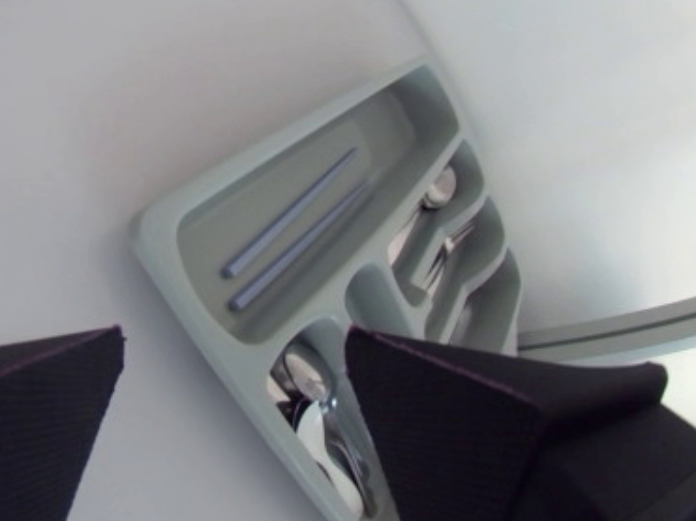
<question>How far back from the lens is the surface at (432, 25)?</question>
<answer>593 millimeters.</answer>
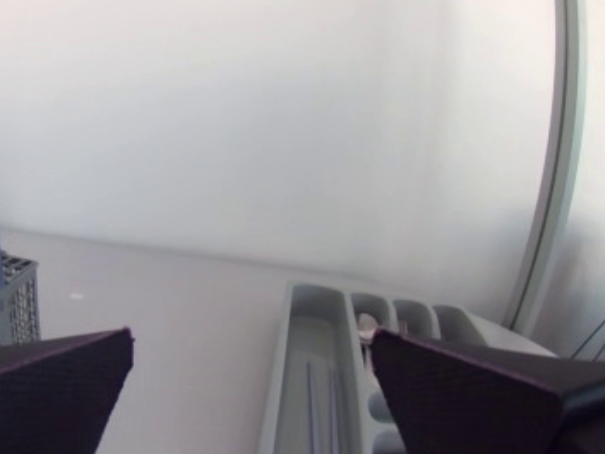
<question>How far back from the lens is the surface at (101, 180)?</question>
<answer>741 millimeters.</answer>
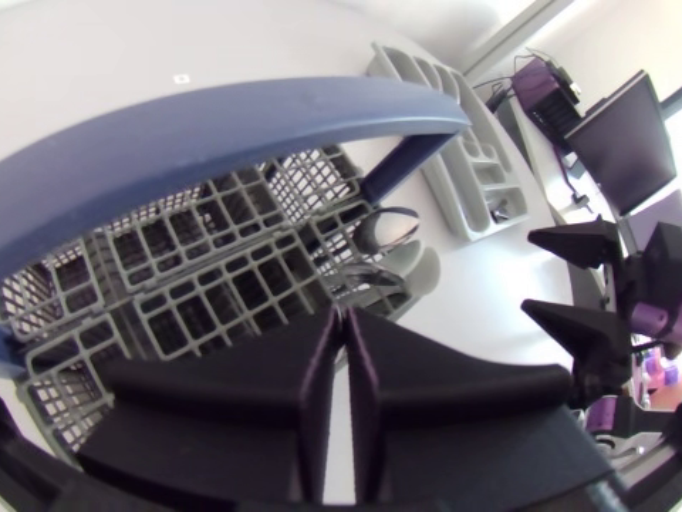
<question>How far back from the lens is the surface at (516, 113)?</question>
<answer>1016 millimeters.</answer>
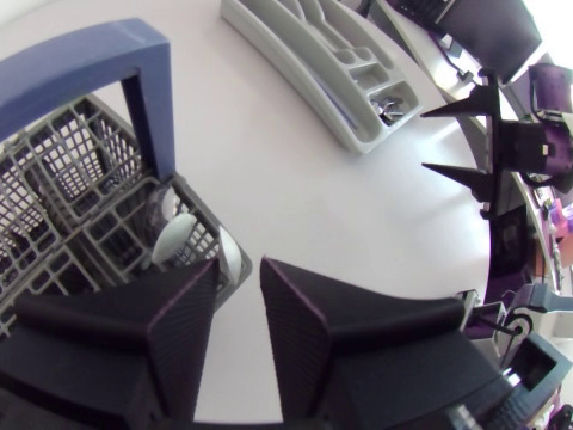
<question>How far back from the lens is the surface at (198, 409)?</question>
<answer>192 millimeters.</answer>
